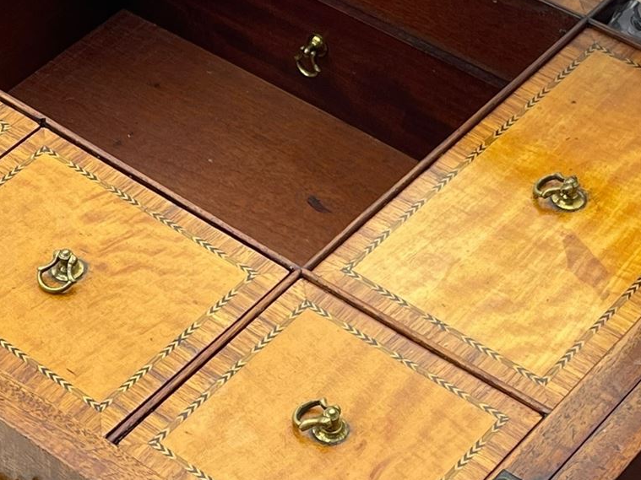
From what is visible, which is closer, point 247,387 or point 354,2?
point 247,387

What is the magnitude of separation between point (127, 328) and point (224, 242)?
0.10 meters

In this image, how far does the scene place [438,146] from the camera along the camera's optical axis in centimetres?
145

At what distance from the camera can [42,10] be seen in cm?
165

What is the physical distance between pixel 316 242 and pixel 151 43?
28cm

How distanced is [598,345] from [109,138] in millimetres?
519

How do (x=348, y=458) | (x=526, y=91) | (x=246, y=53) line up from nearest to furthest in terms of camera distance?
(x=348, y=458), (x=526, y=91), (x=246, y=53)

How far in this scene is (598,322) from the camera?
4.20 feet

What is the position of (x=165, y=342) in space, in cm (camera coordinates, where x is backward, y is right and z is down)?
(-126, -10, 7)

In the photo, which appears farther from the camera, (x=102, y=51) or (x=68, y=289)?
(x=102, y=51)

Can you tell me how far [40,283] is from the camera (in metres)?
1.28

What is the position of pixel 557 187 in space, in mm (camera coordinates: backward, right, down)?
(-1344, 162, -36)

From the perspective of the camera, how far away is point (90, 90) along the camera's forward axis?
1661mm

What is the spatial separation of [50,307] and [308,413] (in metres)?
0.19

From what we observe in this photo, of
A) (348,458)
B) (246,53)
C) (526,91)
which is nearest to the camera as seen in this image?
(348,458)

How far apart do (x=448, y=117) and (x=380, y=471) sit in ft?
1.53

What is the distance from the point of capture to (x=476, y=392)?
4.06 feet

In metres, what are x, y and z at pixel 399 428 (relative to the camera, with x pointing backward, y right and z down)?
(-1.22, 0.05, 0.12)

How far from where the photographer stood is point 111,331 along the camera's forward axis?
4.13 feet

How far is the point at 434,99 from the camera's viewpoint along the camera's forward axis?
5.21ft

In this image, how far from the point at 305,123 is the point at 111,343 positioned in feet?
1.47

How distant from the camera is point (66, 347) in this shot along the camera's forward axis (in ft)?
4.10
